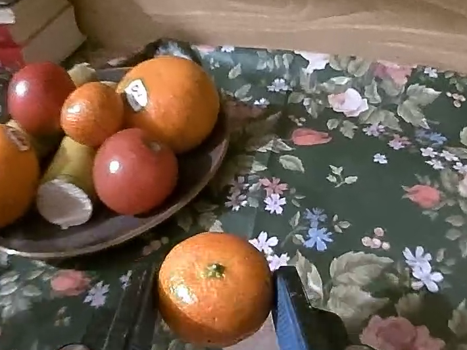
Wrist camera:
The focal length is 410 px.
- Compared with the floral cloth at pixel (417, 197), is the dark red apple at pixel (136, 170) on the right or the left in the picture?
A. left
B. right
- A
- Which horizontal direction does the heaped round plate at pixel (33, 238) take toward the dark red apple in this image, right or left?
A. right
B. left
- A
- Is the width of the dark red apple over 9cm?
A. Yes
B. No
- B
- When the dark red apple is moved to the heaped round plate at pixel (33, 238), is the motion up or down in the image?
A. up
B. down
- B
